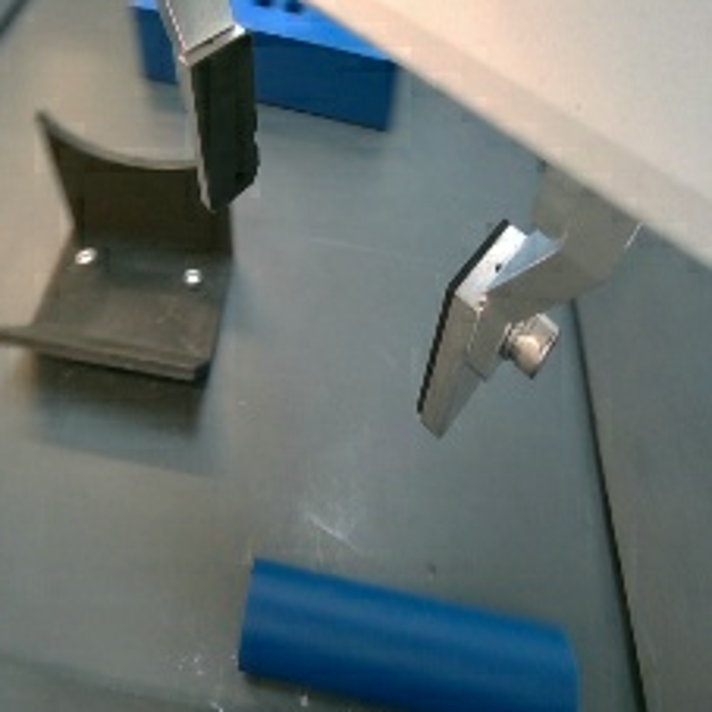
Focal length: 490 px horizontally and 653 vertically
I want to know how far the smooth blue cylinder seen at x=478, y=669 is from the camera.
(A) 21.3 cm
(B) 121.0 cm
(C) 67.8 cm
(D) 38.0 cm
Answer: A
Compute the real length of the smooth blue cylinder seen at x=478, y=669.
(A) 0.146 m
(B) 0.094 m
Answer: A
